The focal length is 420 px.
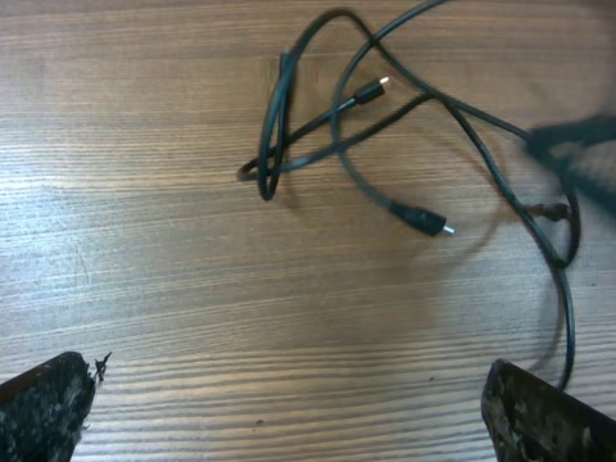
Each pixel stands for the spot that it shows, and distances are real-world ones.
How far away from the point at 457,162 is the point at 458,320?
127mm

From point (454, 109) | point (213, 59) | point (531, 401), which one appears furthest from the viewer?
point (454, 109)

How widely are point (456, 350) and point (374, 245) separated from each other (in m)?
0.106

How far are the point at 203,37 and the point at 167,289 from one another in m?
0.192

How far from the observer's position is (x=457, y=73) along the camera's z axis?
35.0cm

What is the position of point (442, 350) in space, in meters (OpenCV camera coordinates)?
(0.105, 0.094, 0.328)

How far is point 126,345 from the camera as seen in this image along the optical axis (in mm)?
287

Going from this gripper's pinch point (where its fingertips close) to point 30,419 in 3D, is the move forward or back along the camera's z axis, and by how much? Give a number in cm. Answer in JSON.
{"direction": "back", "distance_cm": 2.3}

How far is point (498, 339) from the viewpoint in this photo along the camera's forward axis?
33.8cm

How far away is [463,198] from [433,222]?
34 millimetres

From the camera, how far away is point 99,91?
297 millimetres

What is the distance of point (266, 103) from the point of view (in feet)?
1.044

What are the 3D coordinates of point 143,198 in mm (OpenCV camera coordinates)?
(-120, -24, 297)

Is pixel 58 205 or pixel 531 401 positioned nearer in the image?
pixel 531 401

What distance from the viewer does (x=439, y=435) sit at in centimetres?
32.3

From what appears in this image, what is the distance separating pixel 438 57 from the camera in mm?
348

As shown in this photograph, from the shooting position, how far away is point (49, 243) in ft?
0.928

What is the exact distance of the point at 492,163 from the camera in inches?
13.65

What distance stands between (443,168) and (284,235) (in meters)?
0.141

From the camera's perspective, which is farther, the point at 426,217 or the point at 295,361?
the point at 426,217

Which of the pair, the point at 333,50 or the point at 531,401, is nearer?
the point at 531,401

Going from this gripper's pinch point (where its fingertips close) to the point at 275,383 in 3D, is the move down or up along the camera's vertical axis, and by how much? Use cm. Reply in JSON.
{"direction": "down", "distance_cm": 7.8}

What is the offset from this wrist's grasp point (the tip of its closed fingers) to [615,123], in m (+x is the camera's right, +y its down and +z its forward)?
(0.147, -0.083, 0.101)

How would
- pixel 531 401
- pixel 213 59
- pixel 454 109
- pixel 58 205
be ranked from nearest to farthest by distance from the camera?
pixel 531 401 → pixel 58 205 → pixel 213 59 → pixel 454 109

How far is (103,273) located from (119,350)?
55mm

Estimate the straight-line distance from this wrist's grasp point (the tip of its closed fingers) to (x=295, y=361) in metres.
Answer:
0.221

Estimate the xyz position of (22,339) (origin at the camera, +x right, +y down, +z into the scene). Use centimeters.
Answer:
(-19.6, 7.4, 27.5)
